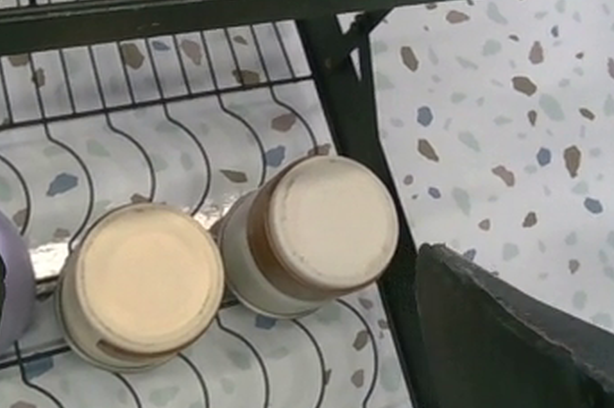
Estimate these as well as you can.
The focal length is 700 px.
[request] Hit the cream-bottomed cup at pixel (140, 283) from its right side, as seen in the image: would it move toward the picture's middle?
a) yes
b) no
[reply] b
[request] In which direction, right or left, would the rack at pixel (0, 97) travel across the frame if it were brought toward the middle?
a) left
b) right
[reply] b
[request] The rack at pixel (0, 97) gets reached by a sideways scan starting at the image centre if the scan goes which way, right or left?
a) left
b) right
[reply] a
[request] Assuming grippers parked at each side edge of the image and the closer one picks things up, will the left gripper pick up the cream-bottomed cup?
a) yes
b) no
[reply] a
